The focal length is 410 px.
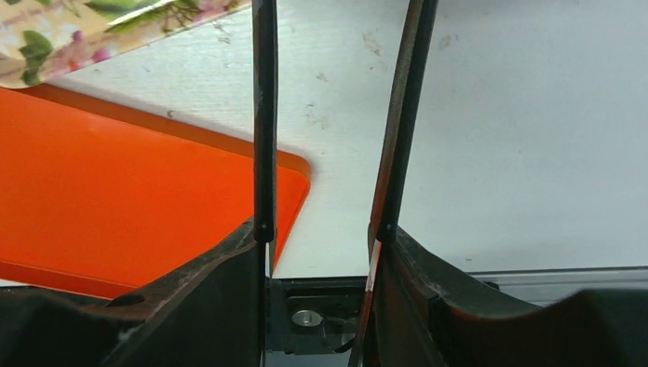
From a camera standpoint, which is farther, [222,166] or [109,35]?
[222,166]

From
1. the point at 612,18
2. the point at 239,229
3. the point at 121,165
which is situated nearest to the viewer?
the point at 239,229

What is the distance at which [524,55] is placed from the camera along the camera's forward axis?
0.729 feet

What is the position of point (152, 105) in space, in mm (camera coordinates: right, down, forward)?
(-105, -48, 247)

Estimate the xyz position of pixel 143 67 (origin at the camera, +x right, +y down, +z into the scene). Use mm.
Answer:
(-103, -67, 231)

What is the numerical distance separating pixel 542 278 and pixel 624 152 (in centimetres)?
14.5

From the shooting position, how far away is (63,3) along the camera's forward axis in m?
0.20

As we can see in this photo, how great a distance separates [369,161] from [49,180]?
228 millimetres

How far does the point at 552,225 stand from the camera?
0.32 meters

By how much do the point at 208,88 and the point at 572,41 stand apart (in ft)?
0.68

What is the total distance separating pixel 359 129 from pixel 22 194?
252 mm

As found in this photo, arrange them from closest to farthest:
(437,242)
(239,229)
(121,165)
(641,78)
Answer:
(239,229) < (641,78) < (121,165) < (437,242)

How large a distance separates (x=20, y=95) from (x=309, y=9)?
0.18 metres

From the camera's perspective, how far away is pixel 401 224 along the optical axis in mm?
317

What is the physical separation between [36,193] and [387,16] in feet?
0.91

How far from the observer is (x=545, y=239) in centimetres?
32.8

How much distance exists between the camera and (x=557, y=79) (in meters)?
0.23

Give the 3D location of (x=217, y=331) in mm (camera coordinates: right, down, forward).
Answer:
(-20, 27, 75)

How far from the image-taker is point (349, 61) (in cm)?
22.6

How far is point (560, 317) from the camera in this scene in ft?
0.12

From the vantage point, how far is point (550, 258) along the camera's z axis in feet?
1.13

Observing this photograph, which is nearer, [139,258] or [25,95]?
[25,95]

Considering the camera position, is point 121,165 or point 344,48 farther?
point 121,165
